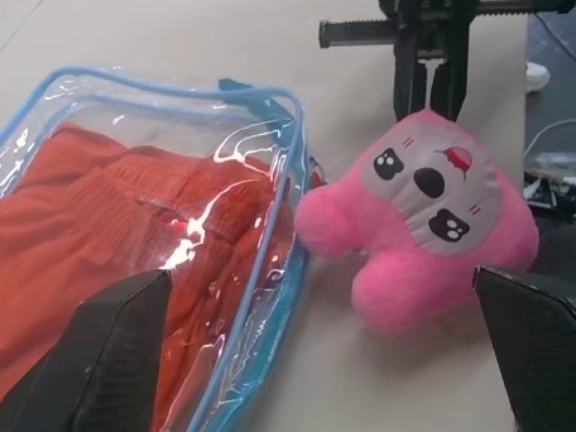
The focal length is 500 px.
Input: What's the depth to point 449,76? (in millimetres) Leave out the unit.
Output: 261
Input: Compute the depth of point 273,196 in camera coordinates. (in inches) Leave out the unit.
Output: 10.2
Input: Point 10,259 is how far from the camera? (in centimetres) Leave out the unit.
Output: 25.5
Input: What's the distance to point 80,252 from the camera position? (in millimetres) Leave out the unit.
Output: 254
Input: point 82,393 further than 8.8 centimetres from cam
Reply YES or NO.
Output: NO
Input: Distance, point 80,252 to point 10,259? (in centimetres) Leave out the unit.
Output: 3.9
